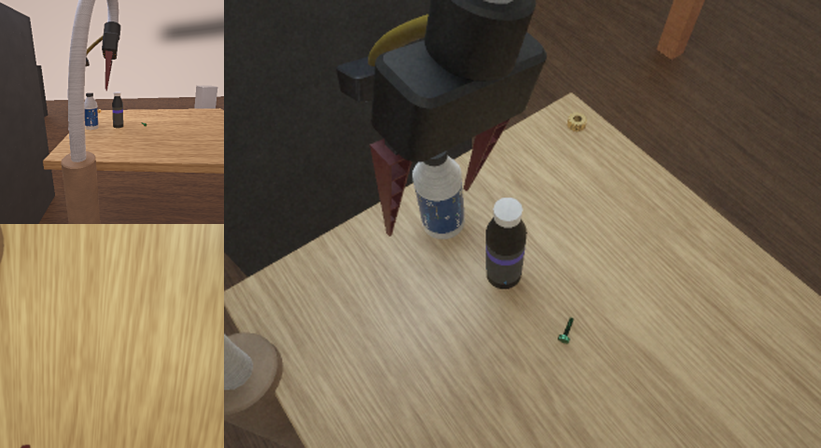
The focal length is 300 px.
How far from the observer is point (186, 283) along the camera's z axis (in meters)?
0.254

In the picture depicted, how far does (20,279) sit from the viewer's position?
0.310 metres

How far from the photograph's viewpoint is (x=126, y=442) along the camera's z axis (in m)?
0.329

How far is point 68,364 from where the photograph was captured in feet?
1.059

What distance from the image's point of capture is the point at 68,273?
0.952ft

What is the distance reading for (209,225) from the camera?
23.1 cm

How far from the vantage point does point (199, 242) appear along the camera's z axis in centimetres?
23.9

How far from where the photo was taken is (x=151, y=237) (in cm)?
25.1

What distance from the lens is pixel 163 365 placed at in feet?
0.940
